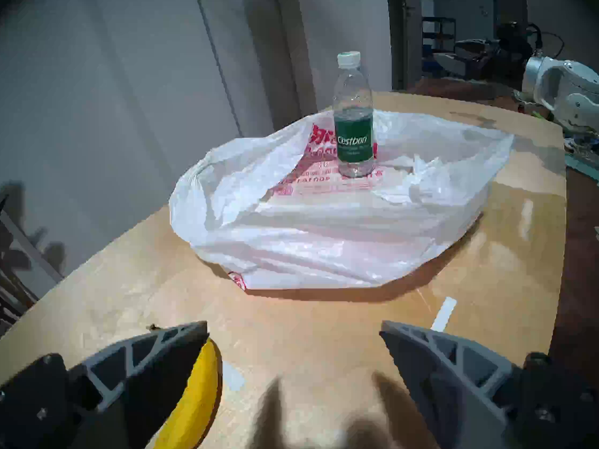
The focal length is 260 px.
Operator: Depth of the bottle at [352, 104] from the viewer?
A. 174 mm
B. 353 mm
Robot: B.
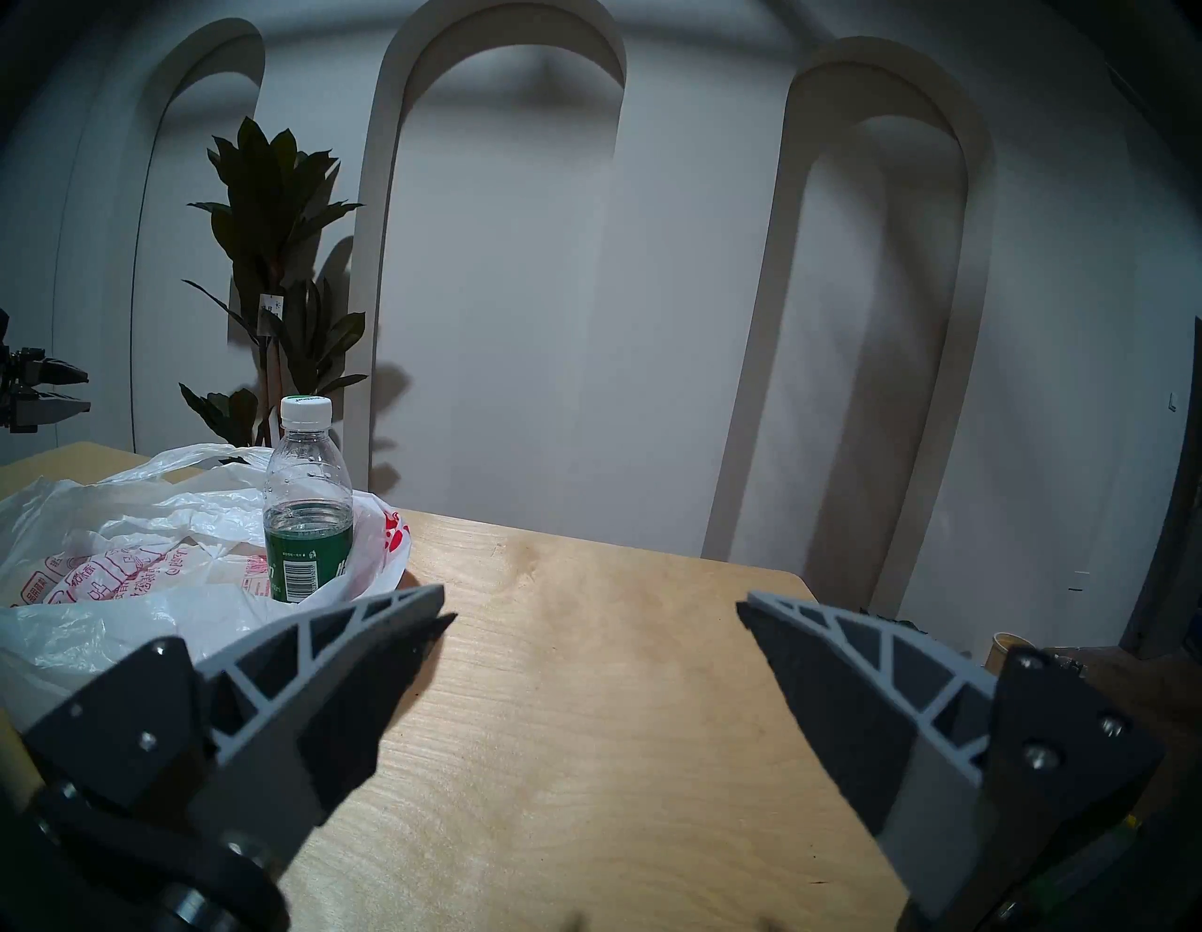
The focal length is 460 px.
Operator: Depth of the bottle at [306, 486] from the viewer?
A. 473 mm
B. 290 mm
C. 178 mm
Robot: B.
